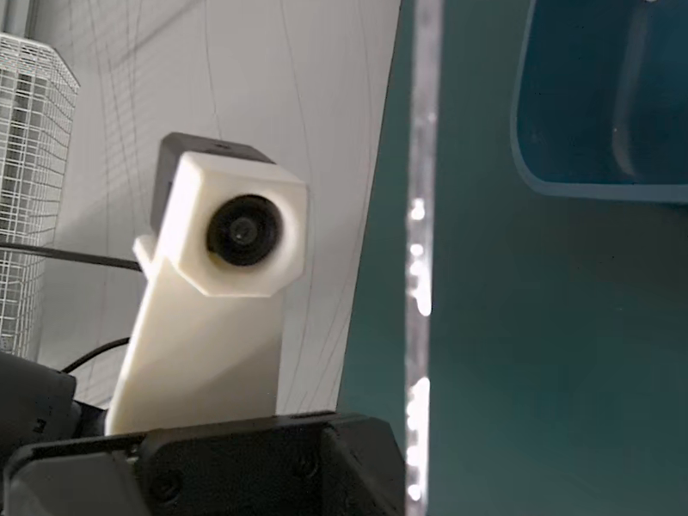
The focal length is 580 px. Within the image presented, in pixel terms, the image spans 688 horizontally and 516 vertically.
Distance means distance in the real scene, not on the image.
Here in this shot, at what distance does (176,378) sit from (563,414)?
0.767 feet

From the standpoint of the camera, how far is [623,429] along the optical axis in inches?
10.73

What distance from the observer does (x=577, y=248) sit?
328 mm

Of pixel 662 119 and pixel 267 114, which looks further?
pixel 267 114

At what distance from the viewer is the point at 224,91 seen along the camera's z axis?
26.27 inches

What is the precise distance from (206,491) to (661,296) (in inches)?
8.90

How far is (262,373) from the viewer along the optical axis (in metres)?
0.169

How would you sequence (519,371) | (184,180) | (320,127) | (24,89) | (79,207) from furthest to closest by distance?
1. (320,127)
2. (79,207)
3. (24,89)
4. (519,371)
5. (184,180)

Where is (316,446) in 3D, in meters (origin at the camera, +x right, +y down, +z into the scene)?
(-0.007, 0.051, 0.165)

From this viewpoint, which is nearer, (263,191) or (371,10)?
(263,191)

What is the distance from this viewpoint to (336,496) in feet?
0.505

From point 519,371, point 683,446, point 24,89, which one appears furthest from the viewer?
point 24,89

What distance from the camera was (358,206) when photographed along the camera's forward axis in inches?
27.94

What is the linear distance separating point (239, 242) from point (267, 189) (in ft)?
0.048

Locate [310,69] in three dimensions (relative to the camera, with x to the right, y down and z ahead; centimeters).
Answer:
(-3.5, -20.4, 69.5)

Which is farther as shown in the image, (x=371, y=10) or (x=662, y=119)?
(x=371, y=10)

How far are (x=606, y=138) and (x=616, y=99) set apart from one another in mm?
20

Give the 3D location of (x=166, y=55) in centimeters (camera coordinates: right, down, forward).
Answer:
(-18.7, -20.1, 65.1)

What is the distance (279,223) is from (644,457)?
8.39 inches

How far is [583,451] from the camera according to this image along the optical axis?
0.962ft

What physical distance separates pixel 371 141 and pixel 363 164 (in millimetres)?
29

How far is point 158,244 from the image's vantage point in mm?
151

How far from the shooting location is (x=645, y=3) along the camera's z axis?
300mm
